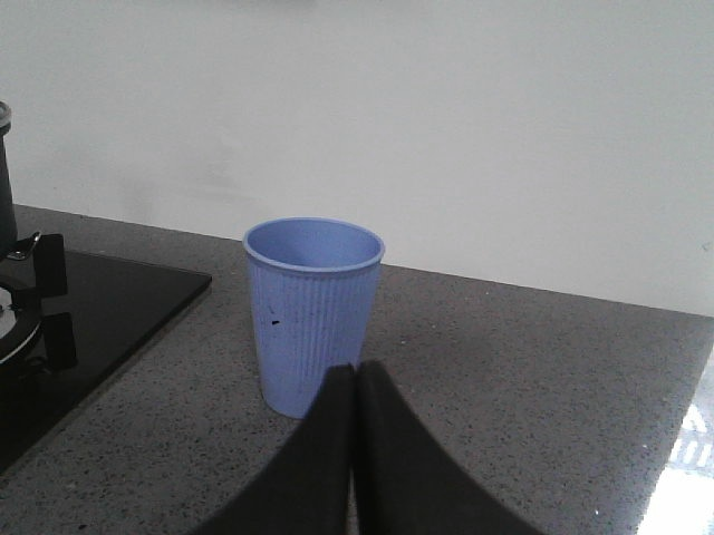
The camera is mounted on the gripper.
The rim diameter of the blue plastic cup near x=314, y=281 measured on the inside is 79 millimeters.
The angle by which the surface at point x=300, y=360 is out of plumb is 9 deg.
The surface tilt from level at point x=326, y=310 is 83 deg.
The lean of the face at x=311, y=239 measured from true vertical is 16 deg.
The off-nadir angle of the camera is 66 deg.
